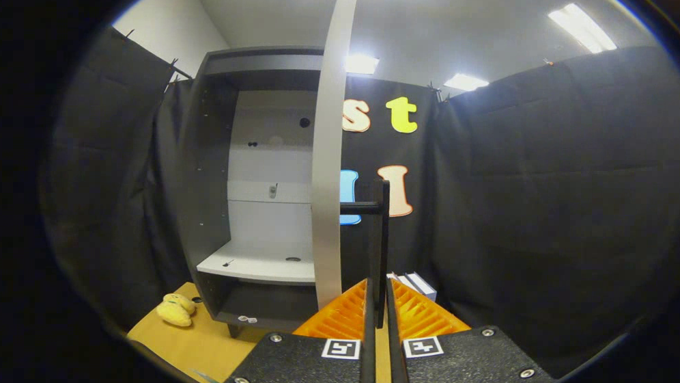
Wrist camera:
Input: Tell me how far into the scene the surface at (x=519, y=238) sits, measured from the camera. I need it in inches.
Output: ~24.7 in
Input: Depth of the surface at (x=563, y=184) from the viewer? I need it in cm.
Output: ~44.5 cm
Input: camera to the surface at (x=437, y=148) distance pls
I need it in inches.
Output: ~44.9 in
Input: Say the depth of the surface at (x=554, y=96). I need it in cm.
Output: ~42.8 cm
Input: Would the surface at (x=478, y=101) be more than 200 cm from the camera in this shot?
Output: No
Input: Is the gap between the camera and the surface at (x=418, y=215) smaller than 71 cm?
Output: No
